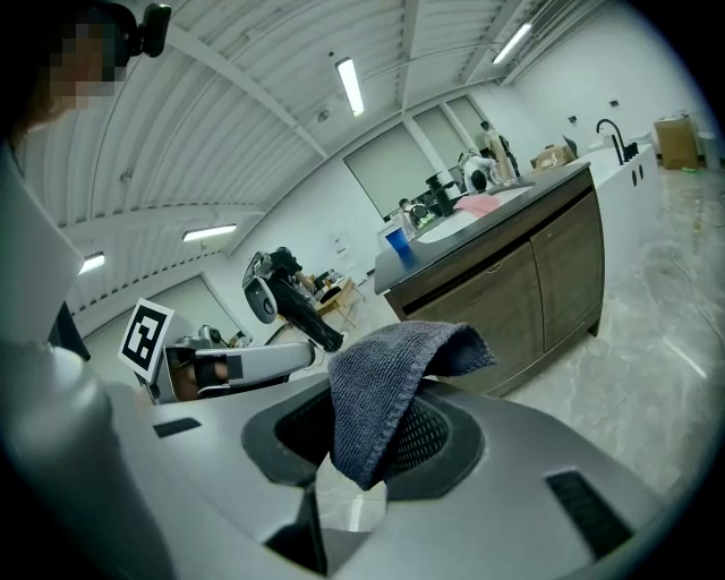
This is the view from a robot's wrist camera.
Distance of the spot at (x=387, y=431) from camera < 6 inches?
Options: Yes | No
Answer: Yes
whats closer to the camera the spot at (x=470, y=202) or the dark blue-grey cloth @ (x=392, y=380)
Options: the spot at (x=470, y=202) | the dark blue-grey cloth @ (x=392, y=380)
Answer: the dark blue-grey cloth @ (x=392, y=380)
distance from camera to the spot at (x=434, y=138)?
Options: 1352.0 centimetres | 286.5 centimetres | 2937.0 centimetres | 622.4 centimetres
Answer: 286.5 centimetres
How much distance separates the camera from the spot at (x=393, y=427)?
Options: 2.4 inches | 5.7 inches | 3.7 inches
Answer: 2.4 inches
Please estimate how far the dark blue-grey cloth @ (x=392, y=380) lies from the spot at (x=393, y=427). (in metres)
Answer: 0.022 metres
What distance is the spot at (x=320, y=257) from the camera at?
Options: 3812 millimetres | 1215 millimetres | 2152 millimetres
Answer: 3812 millimetres
